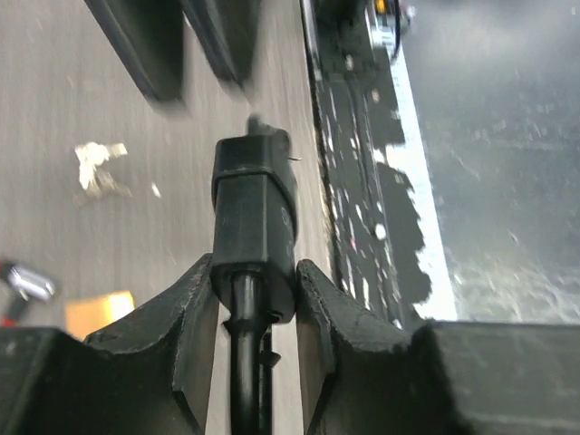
the point at (x=242, y=27) distance to camera - 98 millimeters
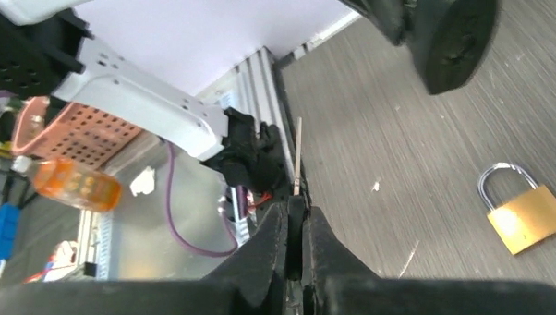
the point at (x=194, y=66) distance to camera - 850 millimeters
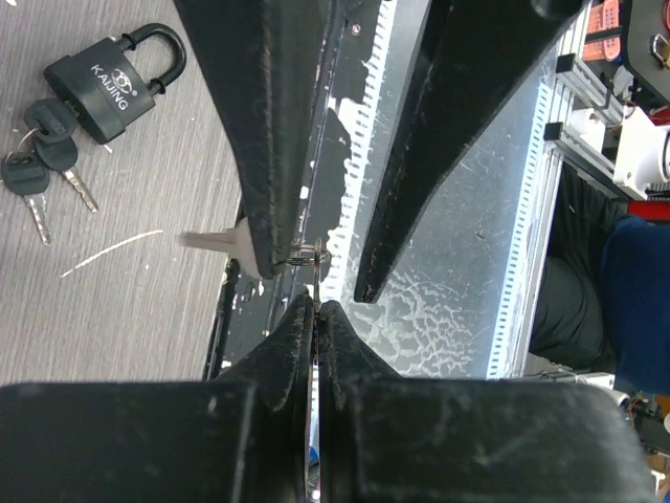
the point at (x=23, y=213) distance to camera - 295 millimeters
